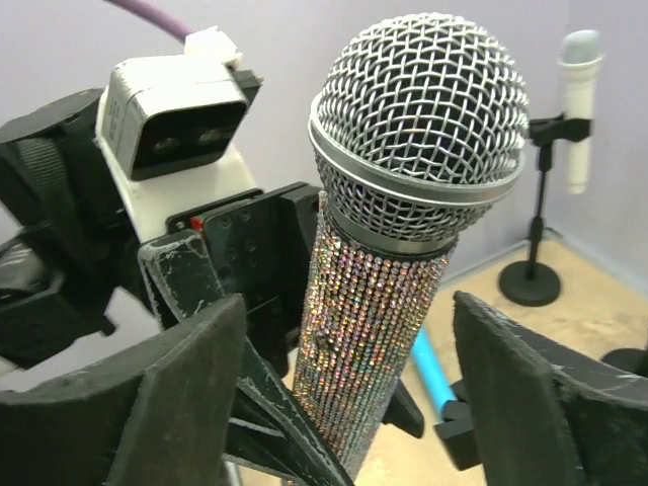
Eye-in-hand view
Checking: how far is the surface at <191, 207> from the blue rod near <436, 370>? ~55.0 centimeters
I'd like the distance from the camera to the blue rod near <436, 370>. ~64.7 centimeters
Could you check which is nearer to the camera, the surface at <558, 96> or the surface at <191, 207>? the surface at <191, 207>
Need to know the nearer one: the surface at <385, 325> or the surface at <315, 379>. the surface at <385, 325>
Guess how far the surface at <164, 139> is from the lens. ~15.7 centimeters
